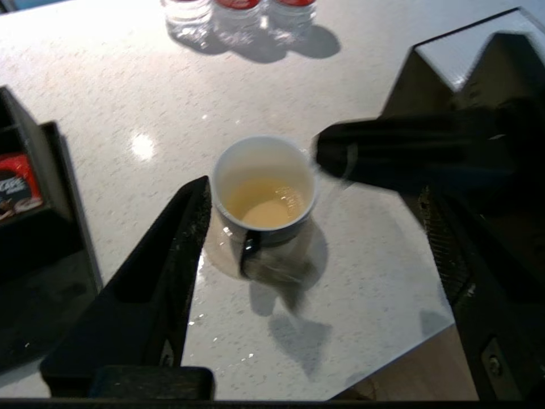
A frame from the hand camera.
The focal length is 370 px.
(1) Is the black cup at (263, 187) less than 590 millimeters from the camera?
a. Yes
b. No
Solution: a
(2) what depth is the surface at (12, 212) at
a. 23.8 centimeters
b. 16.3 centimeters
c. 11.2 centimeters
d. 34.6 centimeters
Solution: d
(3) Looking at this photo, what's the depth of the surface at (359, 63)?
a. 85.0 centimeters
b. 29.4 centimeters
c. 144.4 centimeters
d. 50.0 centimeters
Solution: d
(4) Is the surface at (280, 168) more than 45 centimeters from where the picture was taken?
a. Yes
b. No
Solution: b
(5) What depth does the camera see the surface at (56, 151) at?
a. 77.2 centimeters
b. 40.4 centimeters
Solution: b
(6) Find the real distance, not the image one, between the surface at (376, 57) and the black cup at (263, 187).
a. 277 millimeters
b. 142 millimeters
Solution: a
